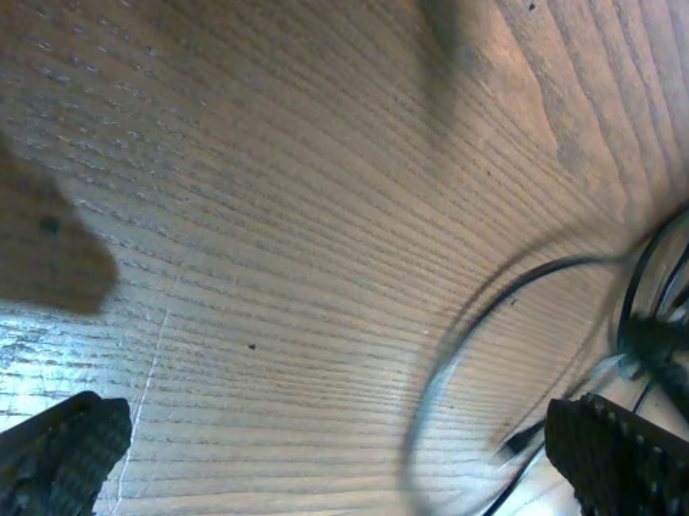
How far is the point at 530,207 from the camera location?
188 millimetres

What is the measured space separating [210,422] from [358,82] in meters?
0.108

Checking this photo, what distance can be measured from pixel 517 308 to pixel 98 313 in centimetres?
17.9

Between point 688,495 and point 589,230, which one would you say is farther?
point 589,230

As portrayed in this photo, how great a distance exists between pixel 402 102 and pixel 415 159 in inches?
0.75

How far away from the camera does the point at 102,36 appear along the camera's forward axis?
0.279ft

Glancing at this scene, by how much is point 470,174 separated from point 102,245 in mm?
115

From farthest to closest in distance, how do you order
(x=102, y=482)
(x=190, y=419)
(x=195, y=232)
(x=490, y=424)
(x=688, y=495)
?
(x=490, y=424)
(x=190, y=419)
(x=195, y=232)
(x=102, y=482)
(x=688, y=495)

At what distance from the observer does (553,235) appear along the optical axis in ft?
0.685

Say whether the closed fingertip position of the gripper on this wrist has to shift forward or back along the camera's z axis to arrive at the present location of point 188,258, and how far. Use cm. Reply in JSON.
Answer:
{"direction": "forward", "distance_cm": 2.0}

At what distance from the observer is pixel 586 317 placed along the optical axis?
10.70 inches

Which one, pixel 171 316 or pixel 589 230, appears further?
pixel 589 230

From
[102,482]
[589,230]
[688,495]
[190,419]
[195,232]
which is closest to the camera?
[688,495]

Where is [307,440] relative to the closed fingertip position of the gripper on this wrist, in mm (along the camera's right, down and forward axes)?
(-12, 35, 81)

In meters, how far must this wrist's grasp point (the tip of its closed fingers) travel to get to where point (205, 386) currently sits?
0.057

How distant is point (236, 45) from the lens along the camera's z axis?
0.324 feet

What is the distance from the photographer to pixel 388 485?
0.228 m

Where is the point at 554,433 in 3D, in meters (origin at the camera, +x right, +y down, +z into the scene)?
(0.041, 0.035, 0.091)

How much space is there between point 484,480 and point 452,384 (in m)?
0.125

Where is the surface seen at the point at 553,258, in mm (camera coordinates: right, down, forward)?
(98, 0, 218)

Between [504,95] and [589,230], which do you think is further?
[589,230]

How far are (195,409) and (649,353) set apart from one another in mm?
239

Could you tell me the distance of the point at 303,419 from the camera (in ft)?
0.551

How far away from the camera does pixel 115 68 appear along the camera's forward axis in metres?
0.088

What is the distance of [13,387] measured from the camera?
0.104 metres

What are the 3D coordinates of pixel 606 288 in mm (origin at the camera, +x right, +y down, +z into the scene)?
(151, 18, 269)

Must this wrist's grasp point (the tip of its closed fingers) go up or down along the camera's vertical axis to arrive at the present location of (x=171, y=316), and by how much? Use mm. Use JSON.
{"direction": "up", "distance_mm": 19}
